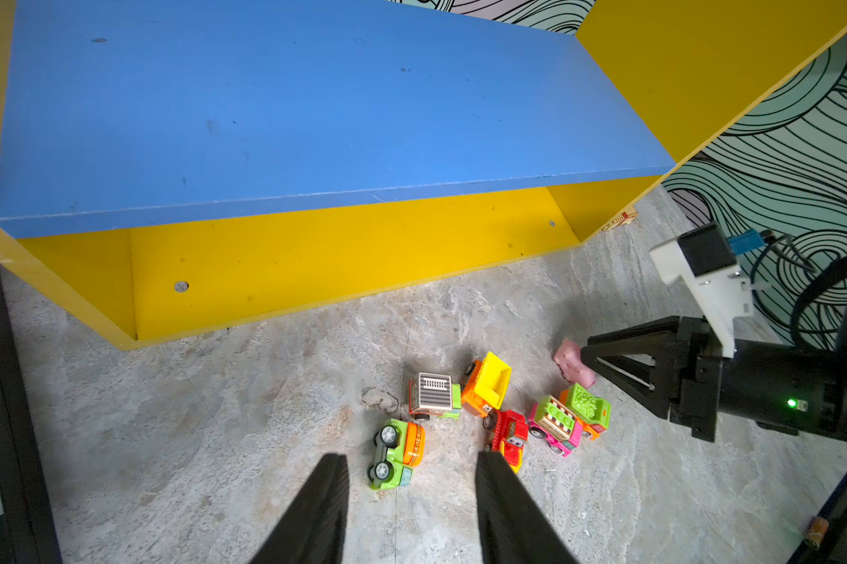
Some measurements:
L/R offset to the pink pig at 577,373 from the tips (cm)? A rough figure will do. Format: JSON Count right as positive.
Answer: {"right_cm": 18}
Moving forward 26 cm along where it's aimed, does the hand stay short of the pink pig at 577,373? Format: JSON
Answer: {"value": false}
